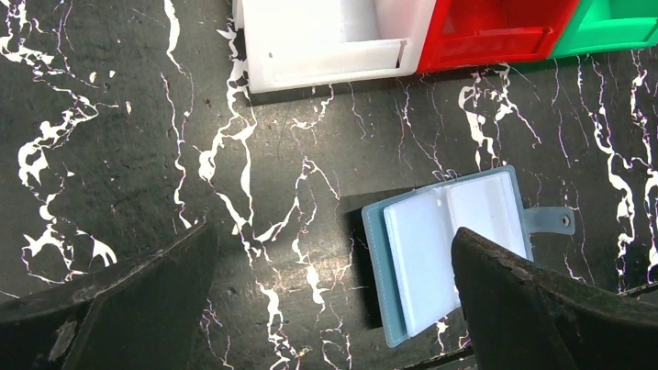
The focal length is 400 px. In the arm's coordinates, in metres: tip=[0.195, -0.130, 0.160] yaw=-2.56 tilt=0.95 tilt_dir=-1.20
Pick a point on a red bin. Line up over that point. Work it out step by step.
Red bin: pixel (508, 3)
Spot straight below the gripper: (277, 217)
Offset right in the picture ≈ 0.193 m
Offset up in the picture ≈ 0.182 m
Picture right, in the arm's axes = (cos(yaw), sin(yaw)) = (cos(-2.56), sin(-2.56)) = (-0.836, -0.549)
Picture up, in the arm's axes = (-sin(yaw), cos(yaw)) = (0.549, -0.836)
Move = offset right * picture right + offset up * picture up = 0.193 * (-0.836, -0.549) + 0.182 * (0.549, -0.836) = (-0.061, -0.258) m
Target = tip + move = (0.195, -0.130) + (-0.061, -0.258) = (0.134, -0.388) m
Distance to move = sqrt((-0.061)^2 + (-0.258)^2) = 0.265 m
Already lined up (within 0.02 m)? 0.265 >= 0.02, so no
